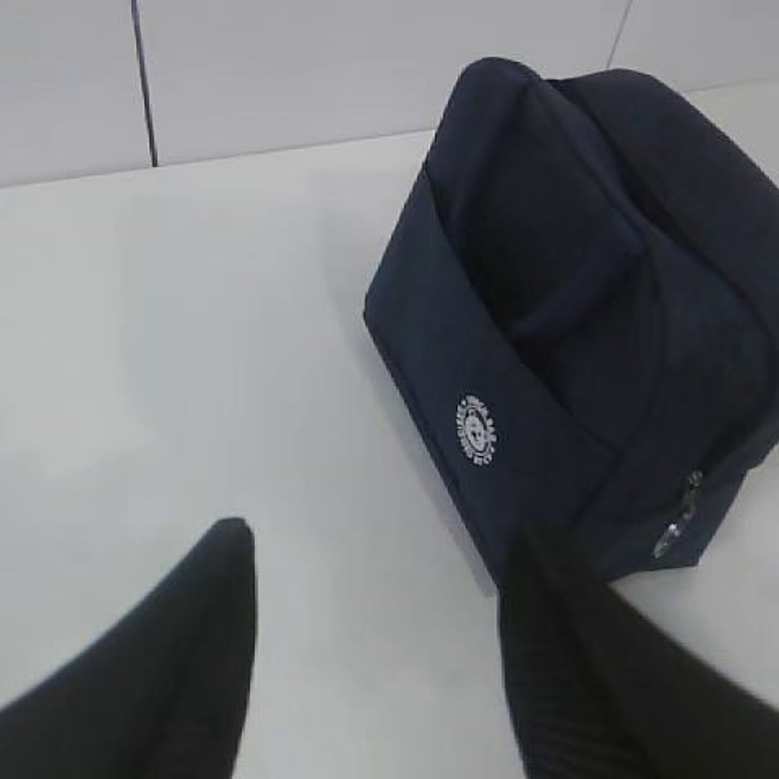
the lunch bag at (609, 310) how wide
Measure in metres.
Around 0.228 m

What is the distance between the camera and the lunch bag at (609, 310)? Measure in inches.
Around 12.7 in

